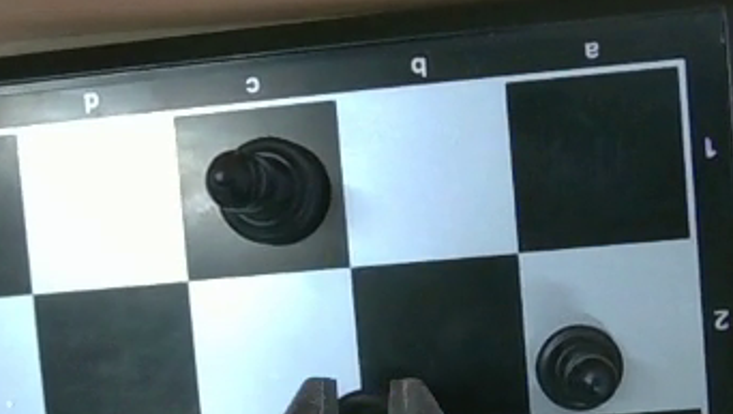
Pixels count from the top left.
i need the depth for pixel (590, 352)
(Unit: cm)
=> 16.7
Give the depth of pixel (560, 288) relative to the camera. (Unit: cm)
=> 17.2
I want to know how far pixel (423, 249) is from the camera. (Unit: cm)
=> 17.5
